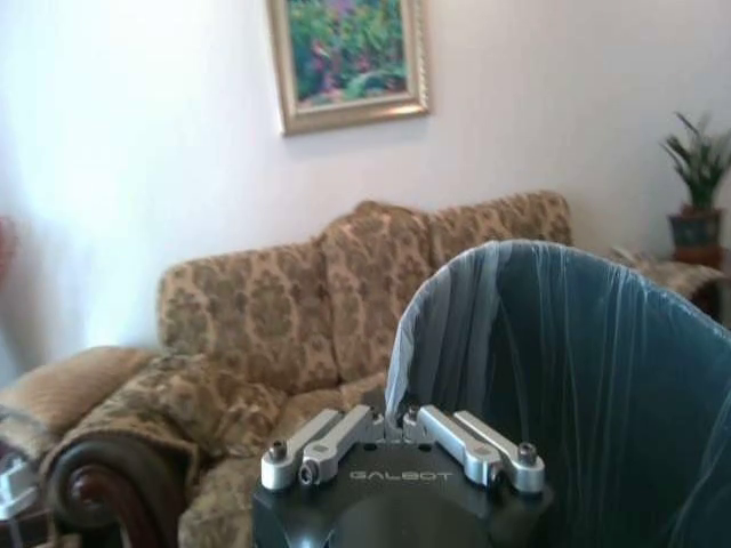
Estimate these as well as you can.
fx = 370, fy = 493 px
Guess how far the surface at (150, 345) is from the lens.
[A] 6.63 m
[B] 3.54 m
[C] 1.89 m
C
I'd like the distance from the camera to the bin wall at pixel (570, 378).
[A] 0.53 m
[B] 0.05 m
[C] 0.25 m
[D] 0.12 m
C
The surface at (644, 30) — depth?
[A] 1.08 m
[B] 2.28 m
B
